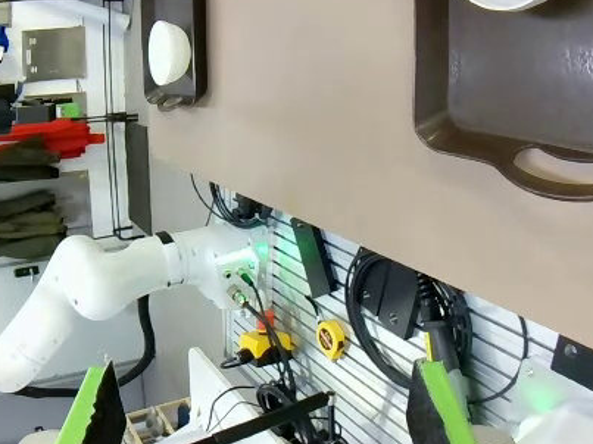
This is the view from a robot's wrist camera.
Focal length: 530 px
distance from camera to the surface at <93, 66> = 393.7 cm.
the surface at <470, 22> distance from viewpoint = 41.3 cm.
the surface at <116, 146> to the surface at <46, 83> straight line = 81.0 cm.
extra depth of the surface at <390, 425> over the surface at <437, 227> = 31.3 cm.
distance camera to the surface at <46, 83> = 379.0 cm.
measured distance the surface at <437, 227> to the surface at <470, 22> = 18.8 cm.
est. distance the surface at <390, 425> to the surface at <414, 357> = 14.2 cm.
